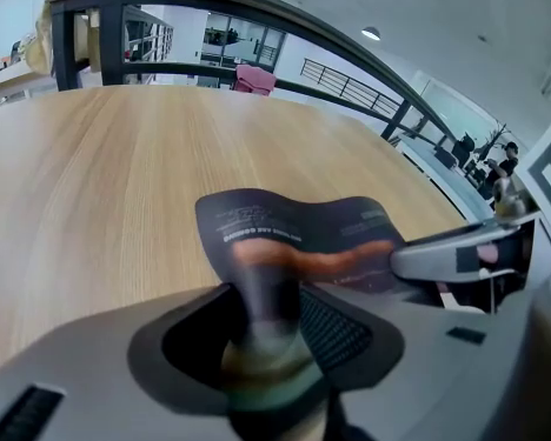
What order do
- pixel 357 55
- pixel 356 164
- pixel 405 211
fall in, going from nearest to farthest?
1. pixel 405 211
2. pixel 356 164
3. pixel 357 55

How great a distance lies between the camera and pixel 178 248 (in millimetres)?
111

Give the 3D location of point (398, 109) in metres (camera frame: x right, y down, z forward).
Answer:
(0.784, -0.659, 0.857)

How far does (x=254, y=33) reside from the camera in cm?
377.2

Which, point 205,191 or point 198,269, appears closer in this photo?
point 198,269

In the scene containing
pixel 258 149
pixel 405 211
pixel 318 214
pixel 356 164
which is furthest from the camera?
pixel 356 164

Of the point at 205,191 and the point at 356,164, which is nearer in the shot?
the point at 205,191

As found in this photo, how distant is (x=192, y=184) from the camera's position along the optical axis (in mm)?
148

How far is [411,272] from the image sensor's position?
0.423 ft

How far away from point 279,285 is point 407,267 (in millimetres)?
112

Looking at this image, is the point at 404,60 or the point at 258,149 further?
the point at 404,60

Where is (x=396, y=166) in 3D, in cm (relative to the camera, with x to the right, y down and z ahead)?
(31.2, -13.0, 39.6)

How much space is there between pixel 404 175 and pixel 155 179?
1.612ft

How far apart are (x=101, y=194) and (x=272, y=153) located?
0.197m

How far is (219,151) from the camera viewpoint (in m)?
0.191

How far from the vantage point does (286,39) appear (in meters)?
4.156

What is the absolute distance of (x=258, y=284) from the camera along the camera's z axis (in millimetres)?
100

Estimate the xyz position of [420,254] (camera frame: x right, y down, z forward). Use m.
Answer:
(0.113, 0.030, 0.119)

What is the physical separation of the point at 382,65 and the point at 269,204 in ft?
2.904

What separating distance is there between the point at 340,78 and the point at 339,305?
6.932 m

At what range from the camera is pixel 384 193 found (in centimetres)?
27.1

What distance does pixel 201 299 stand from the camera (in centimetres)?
7.5

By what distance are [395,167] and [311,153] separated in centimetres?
26.9
